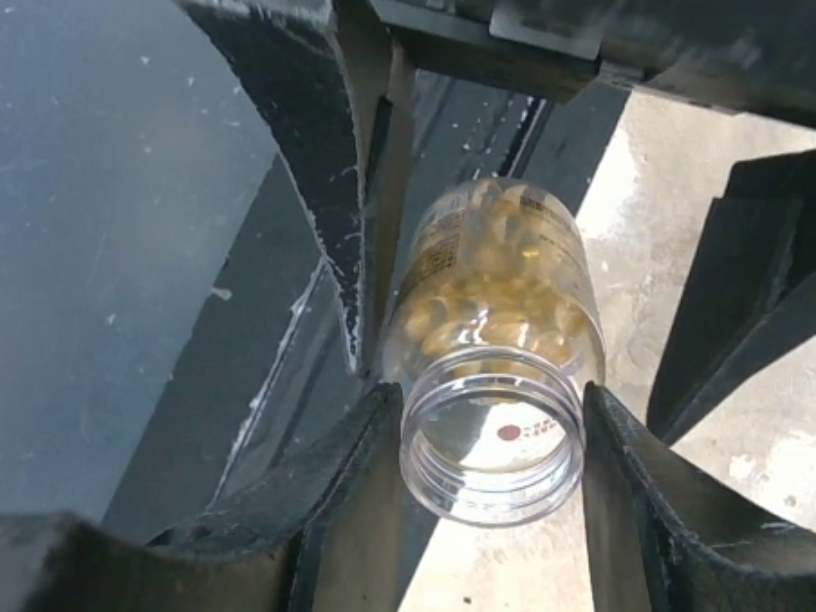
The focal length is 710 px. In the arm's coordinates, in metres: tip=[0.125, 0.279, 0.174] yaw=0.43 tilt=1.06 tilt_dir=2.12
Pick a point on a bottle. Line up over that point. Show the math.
Bottle: at (493, 345)
Going straight down, the gripper lands at: (577, 419)
Error right in the picture ≈ 0.002 m
Error up in the picture ≈ 0.010 m
Picture right, in the arm's axes = (cos(yaw), sin(yaw)) = (cos(0.43), sin(0.43)) = (0.909, 0.417)
Picture up, in the arm's axes = (-sin(yaw), cos(yaw)) = (-0.417, 0.909)
Move = error right × picture right + error up × picture up = 0.002 × (0.909, 0.417) + 0.010 × (-0.417, 0.909) = (-0.002, 0.010) m
Goal = tip + move = (0.125, 0.279) + (-0.002, 0.010) = (0.123, 0.289) m
Distance to move = √((-0.002)² + 0.010²) = 0.010 m
Lined up before moving (within 0.02 m)? 0.010 < 0.02, so yes
